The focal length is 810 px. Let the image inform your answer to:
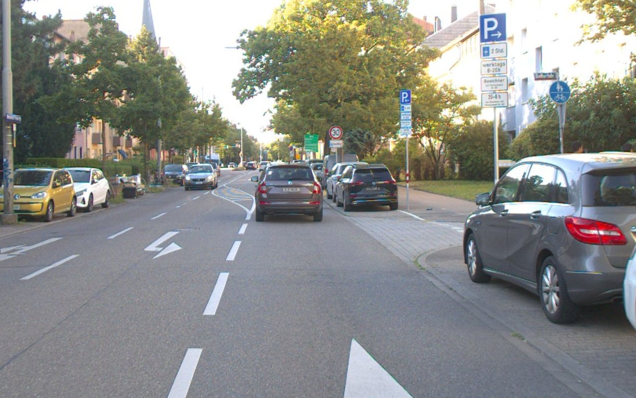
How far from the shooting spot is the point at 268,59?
157 ft

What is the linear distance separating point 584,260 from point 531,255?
1.22 m

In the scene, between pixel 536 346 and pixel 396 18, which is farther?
pixel 396 18

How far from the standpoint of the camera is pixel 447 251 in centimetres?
1425

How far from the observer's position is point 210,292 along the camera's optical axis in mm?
9625

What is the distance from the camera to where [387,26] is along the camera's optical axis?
148 feet

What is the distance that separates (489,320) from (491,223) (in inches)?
79.1

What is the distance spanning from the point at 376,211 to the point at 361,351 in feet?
64.6

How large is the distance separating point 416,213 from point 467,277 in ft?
42.2

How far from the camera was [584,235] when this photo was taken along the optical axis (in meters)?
7.46

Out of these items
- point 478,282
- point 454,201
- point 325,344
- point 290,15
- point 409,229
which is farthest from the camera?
point 290,15

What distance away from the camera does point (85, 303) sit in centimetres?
900

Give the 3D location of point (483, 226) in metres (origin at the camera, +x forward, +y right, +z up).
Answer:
(10.22, 2.06, -0.33)

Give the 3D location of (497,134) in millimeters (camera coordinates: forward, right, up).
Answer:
(48123, 10594, 3637)

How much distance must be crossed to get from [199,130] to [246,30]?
2240 cm

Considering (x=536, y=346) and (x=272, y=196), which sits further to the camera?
(x=272, y=196)

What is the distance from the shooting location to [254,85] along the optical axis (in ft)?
148

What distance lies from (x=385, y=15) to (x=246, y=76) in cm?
852

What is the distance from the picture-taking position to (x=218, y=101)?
78537mm

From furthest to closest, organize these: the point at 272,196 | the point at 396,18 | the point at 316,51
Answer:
the point at 396,18, the point at 316,51, the point at 272,196

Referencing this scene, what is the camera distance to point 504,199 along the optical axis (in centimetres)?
996

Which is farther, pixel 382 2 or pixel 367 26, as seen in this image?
pixel 382 2

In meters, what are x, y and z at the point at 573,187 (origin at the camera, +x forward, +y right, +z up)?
(7.78, 2.41, 0.11)
